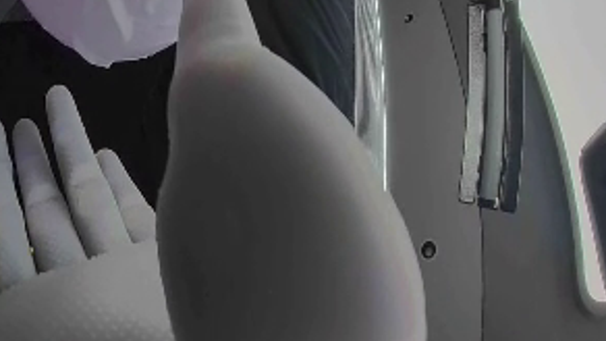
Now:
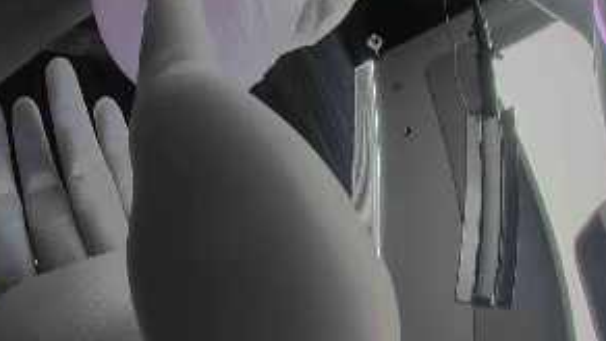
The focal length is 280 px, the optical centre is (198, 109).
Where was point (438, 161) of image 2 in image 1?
[443, 48]
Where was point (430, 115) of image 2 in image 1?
[432, 1]
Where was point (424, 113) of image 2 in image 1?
out of view
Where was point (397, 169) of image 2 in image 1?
[401, 58]
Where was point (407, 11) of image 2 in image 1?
out of view
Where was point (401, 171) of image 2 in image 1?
[405, 60]
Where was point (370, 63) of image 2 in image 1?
out of view
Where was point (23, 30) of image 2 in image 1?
out of view
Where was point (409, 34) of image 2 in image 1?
out of view
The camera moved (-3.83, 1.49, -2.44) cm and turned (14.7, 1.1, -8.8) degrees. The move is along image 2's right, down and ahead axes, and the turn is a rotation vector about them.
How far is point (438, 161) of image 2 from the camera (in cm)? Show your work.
Same point in image 1: (443, 48)
Lens distortion: too large to triangulate
Depth ≈ 143.0 cm
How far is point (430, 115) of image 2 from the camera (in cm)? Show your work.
Same point in image 1: (432, 1)
Lens distortion: too large to triangulate
Depth ≈ 169.3 cm
